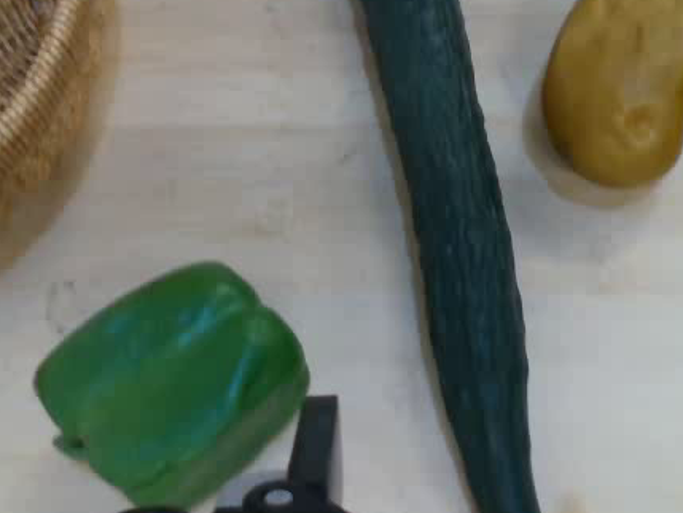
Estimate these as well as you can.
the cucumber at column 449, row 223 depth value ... 35.2 centimeters.
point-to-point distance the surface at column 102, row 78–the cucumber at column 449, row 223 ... 17.4 centimeters.
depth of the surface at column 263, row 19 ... 42.4 centimeters.
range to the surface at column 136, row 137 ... 41.5 centimeters.
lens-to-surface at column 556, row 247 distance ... 37.8 centimeters.
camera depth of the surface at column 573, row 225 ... 37.9 centimeters.
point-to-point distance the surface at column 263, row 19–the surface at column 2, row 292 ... 16.0 centimeters.
